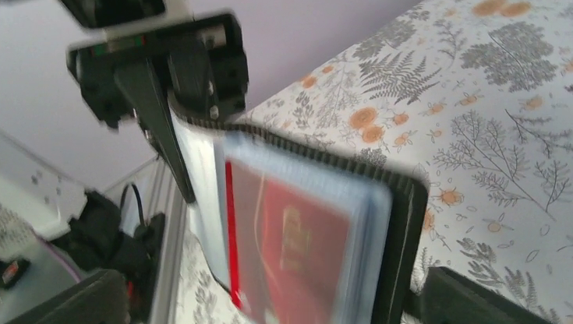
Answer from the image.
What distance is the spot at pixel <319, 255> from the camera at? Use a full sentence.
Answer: The camera is separated from the spot at pixel <319, 255> by 107 mm.
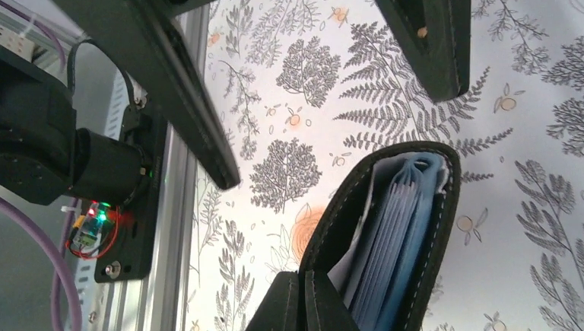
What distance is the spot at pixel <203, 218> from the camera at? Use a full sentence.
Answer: The camera is separated from the spot at pixel <203, 218> by 281 mm.
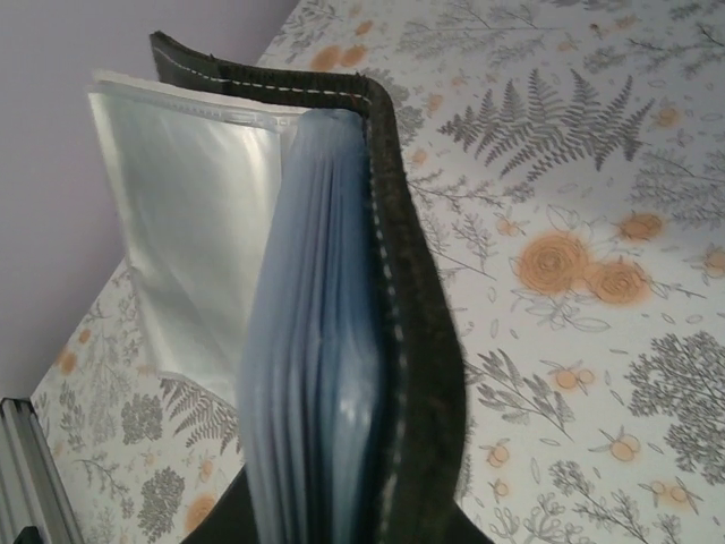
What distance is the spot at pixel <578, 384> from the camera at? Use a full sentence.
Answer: The camera is separated from the spot at pixel <578, 384> by 297 mm.
